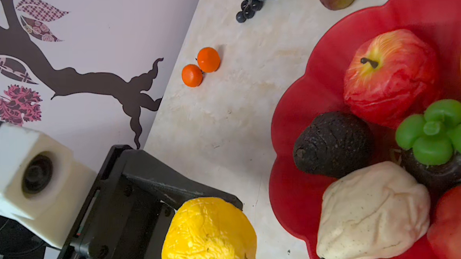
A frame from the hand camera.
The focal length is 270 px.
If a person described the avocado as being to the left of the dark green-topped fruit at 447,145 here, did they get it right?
yes
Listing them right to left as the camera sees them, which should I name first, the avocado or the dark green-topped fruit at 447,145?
the dark green-topped fruit
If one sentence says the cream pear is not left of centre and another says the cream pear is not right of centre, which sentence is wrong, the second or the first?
the second
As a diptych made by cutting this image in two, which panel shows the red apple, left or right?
right
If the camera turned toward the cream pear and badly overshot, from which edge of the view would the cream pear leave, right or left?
left
